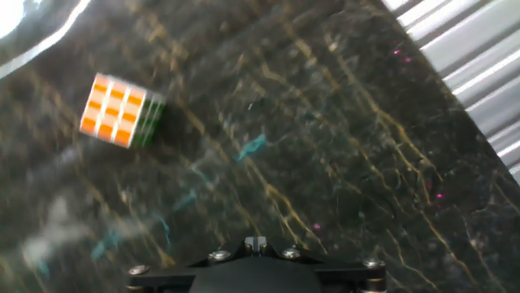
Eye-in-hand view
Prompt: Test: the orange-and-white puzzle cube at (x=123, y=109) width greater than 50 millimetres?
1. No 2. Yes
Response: 2

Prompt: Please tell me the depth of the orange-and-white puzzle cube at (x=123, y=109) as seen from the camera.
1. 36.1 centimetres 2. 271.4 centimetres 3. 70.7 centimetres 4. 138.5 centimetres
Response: 1

